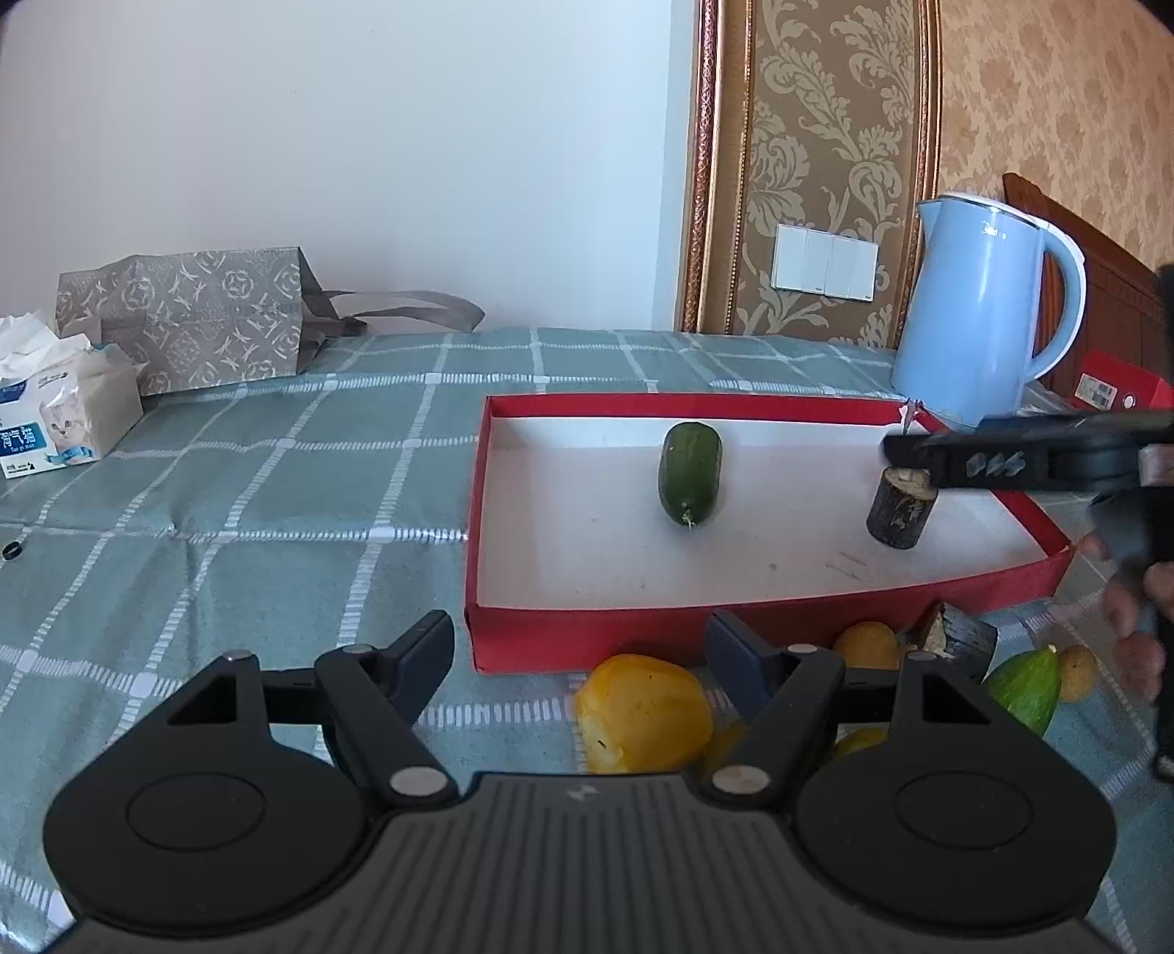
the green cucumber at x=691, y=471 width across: 3.3 centimeters.
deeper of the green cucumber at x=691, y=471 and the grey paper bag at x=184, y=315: The grey paper bag.
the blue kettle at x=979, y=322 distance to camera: 42.0 centimeters.
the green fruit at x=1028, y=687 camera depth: 11.3 centimeters.
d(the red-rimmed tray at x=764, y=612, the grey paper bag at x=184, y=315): 51.4 centimeters.
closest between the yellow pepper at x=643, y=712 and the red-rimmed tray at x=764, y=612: The yellow pepper.
